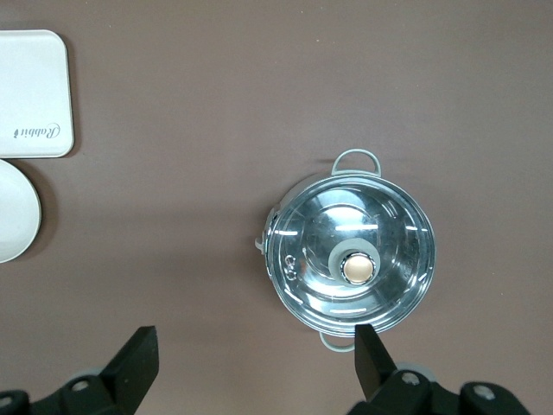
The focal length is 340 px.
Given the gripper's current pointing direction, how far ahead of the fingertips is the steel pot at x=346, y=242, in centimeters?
The steel pot is 29.5 cm ahead.

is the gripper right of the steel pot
no

